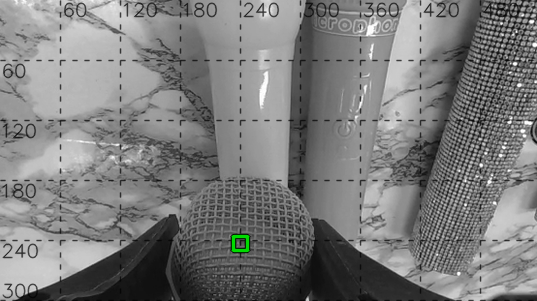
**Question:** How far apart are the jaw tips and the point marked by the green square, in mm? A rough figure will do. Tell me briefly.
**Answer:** 33 mm.

